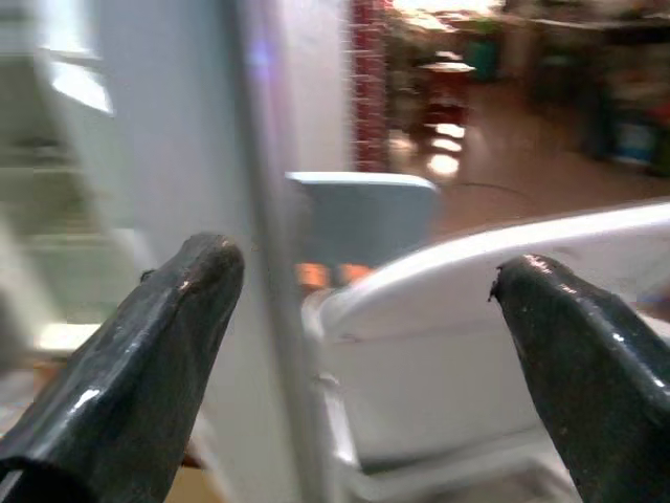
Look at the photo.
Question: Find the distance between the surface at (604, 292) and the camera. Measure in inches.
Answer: about 3.0 in

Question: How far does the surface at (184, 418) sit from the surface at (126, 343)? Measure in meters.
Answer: about 0.022 m

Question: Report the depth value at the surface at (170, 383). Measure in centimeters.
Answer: about 6.8 cm

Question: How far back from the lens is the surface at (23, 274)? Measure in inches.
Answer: about 35.2 in

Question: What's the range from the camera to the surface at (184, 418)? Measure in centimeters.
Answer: about 7.6 cm

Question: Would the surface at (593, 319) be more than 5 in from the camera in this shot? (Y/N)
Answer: N

